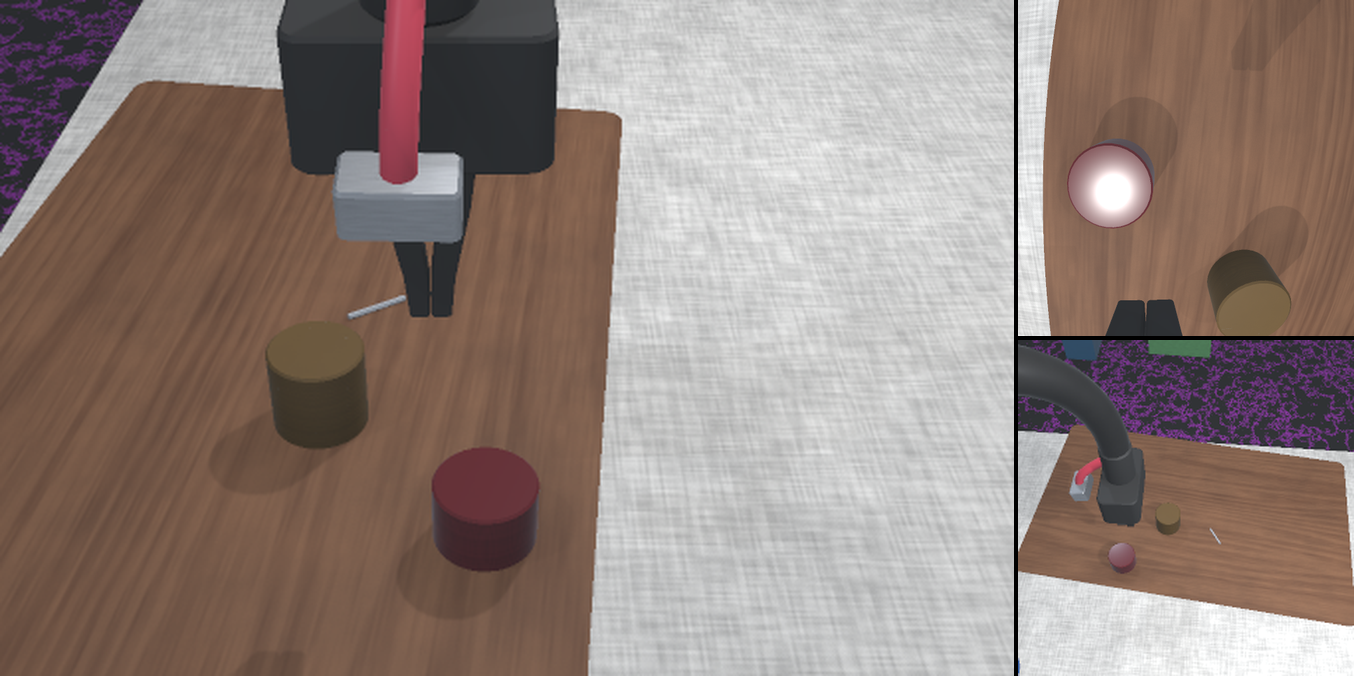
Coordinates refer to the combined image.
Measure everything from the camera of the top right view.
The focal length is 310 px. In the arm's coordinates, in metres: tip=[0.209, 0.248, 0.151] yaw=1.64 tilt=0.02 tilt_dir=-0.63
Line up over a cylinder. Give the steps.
Cylinder: pixel (1112, 183)
Going straight down, the gripper lands at: (1154, 207)
Gap right in the image ≈ -0.023 m
Gap up in the image ≈ 0.027 m
Image right, in the arm's axes = (cos(yaw), sin(yaw)) = (cos(1.64), sin(1.64)) = (-0.069, 0.998)
Image up, in the arm's axes = (-sin(yaw), cos(yaw)) = (-0.998, -0.069)
Move = gap right · image right + gap up · image up = -0.023 · (-0.069, 0.998) + 0.027 · (-0.998, -0.069) = (-0.025, -0.025) m
Goal = tip + move = (0.209, 0.248) + (-0.025, -0.025) = (0.184, 0.223) m
Length of the move = √((-0.025)² + (-0.025)²) = 0.035 m
Lined up before moving (within 0.02 m)? 0.035 ≥ 0.02, so no
